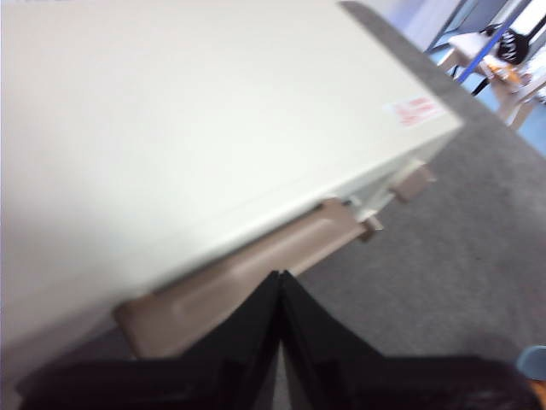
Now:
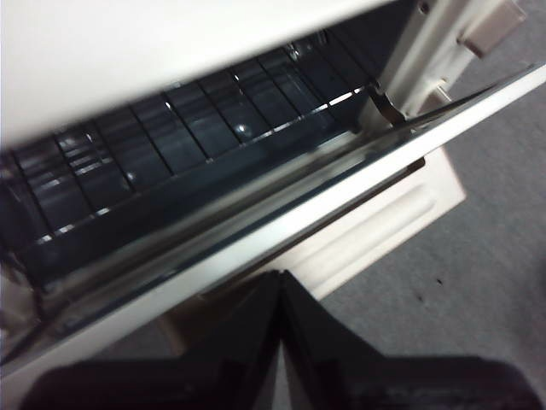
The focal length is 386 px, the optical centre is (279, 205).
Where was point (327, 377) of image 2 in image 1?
on the gripper
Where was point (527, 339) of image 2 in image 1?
out of view
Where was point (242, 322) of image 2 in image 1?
on the gripper
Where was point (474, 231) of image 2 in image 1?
[384, 332]
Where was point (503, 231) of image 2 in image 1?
[406, 332]
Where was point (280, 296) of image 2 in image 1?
on the gripper
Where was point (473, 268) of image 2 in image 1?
hidden
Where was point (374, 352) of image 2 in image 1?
on the gripper
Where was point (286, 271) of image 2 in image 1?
on the gripper
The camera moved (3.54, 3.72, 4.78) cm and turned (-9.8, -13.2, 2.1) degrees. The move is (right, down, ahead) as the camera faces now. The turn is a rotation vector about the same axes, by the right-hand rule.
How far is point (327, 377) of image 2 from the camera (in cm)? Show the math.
Same point in image 1: it moves with the camera, so can't triangulate
Depth ≈ 6.2 cm
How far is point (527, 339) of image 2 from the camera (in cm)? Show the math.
Same point in image 1: out of view, so can't triangulate
Depth ≈ 31.1 cm
